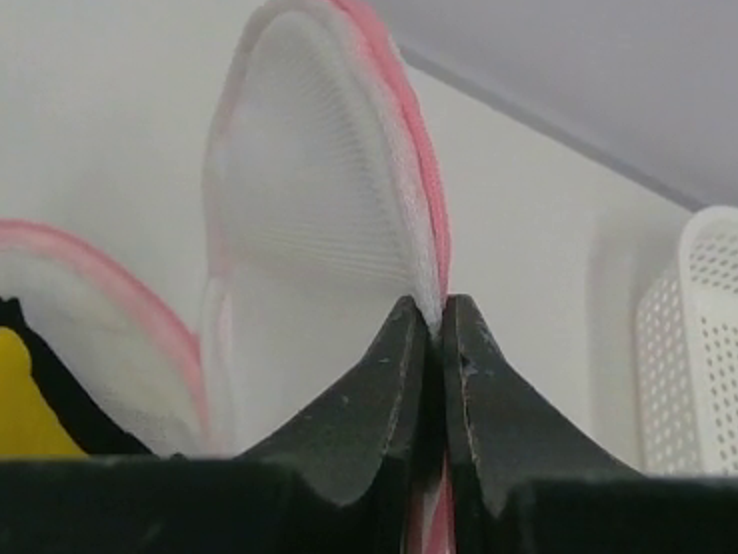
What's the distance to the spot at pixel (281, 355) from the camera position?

0.208 m.

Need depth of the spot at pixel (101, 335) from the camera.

0.414 m.

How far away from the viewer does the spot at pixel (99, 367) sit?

0.404 m.

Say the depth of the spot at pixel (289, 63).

0.184 m.

